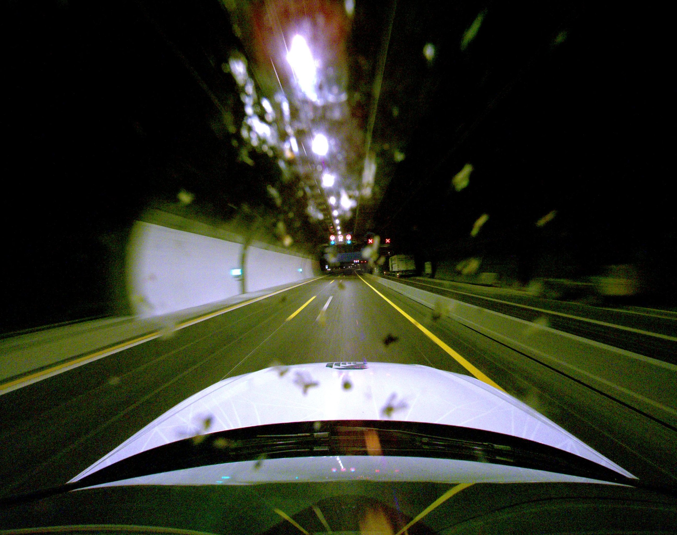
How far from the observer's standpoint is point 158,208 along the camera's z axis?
8022mm

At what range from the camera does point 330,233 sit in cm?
3921

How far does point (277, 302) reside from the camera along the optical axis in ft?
37.8

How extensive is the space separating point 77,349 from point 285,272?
2141 cm

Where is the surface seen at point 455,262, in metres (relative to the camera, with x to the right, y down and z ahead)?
(10.90, -0.34, 24.66)

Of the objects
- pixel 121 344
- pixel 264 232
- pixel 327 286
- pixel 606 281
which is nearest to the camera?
pixel 121 344

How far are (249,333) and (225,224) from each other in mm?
8099

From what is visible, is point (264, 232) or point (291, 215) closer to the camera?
point (264, 232)

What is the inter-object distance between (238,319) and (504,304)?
9518mm

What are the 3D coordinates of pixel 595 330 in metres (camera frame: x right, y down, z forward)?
(5.65, 1.43, 5.68)

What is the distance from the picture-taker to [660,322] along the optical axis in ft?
20.5

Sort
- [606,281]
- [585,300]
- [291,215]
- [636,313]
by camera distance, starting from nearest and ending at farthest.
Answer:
[636,313] < [606,281] < [585,300] < [291,215]

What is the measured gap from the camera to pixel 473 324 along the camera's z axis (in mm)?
5884

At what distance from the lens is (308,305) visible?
34.9 feet

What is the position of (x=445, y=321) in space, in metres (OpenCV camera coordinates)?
(2.81, 1.50, 6.93)

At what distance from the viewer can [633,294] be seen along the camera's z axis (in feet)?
27.2

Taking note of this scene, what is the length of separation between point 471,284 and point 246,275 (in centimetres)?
1591

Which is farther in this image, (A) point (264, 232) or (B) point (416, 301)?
(A) point (264, 232)

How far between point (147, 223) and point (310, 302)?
21.3 ft

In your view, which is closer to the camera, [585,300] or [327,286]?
[585,300]

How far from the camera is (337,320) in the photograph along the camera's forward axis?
7.38 meters

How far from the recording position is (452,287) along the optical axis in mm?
17670

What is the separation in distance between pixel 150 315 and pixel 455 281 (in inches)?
829
